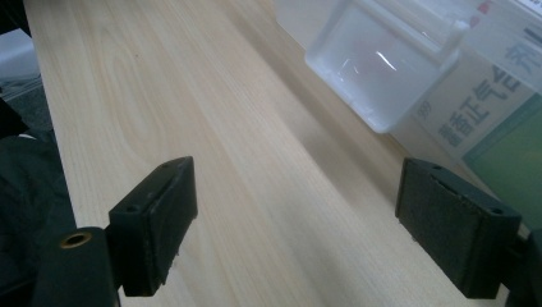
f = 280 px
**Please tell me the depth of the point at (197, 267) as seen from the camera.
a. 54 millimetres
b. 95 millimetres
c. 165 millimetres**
c

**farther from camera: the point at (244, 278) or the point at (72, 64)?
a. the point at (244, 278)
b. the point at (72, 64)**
b

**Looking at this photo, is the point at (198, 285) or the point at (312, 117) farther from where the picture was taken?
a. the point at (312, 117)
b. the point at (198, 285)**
a

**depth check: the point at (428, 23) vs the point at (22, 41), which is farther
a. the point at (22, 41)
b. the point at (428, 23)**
a

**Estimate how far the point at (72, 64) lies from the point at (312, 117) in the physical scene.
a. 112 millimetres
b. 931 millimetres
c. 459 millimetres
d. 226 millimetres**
d

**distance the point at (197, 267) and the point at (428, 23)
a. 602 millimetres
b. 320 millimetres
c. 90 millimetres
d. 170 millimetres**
d

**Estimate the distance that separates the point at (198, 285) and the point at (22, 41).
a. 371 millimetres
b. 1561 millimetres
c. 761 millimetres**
b

